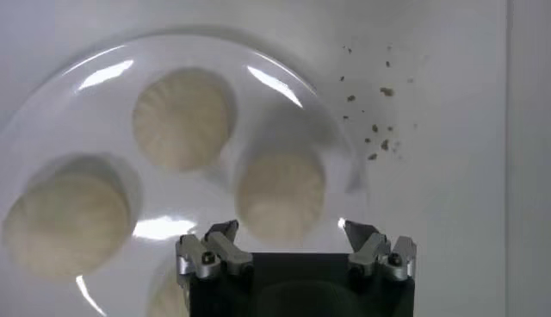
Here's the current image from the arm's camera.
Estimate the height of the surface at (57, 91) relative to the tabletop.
Its height is 24mm.
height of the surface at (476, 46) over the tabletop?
It's 0mm up.
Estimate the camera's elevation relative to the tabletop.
It's 277mm up.
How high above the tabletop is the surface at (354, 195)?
Its height is 18mm.
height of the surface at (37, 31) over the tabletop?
Its height is 0mm.
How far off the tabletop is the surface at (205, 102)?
Its height is 38mm.
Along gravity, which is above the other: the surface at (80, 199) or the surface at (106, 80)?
It's the surface at (80, 199).
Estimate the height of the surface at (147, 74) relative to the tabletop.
Its height is 19mm.
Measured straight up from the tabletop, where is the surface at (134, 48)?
Its height is 25mm.
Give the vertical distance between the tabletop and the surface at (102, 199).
It's 33mm up.
